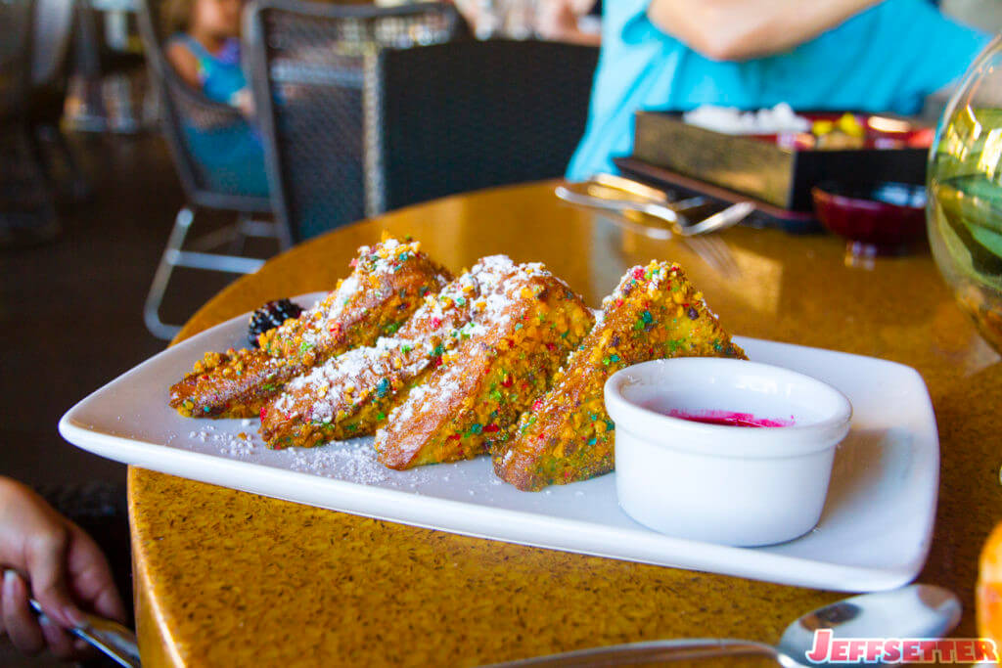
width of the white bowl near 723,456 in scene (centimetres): 8
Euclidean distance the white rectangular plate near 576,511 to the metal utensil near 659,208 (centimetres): 44
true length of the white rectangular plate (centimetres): 34
